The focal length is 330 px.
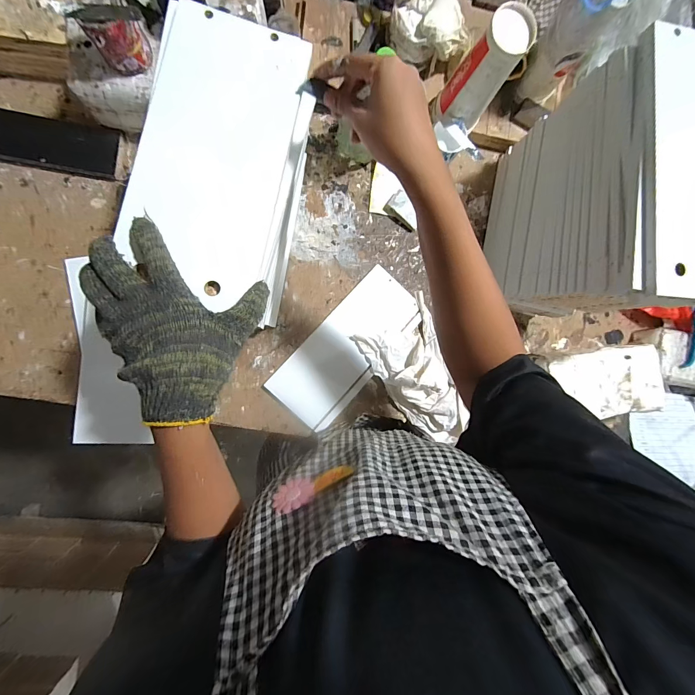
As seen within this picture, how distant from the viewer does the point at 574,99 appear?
1.494 ft

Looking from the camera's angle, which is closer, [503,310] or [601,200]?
[503,310]

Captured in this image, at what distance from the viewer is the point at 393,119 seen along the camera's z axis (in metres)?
0.27

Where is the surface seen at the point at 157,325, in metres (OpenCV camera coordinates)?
(-0.156, -0.018, 0.267)

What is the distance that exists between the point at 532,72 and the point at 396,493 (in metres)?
0.70

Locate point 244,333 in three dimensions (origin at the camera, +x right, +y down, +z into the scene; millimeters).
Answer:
(-94, -13, 295)

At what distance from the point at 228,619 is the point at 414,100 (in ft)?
1.36

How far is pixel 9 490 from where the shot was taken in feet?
3.50

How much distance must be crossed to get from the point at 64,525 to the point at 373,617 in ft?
4.47

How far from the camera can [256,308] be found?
299 mm

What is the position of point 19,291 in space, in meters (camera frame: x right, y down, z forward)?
(-0.494, -0.084, 0.491)

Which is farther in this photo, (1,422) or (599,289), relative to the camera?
(1,422)

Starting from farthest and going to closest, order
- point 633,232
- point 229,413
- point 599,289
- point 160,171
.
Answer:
point 229,413
point 599,289
point 633,232
point 160,171

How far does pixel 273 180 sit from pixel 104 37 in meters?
0.28

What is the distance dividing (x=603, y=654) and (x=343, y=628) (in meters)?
0.13

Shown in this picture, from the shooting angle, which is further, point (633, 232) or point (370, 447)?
point (633, 232)

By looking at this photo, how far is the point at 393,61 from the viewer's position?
26.7 centimetres

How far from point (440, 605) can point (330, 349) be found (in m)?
0.42

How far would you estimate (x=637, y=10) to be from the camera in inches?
20.89

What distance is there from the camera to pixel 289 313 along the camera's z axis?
573 mm

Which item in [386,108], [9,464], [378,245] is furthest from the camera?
[9,464]

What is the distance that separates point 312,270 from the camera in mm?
584

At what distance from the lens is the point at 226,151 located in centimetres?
33.7
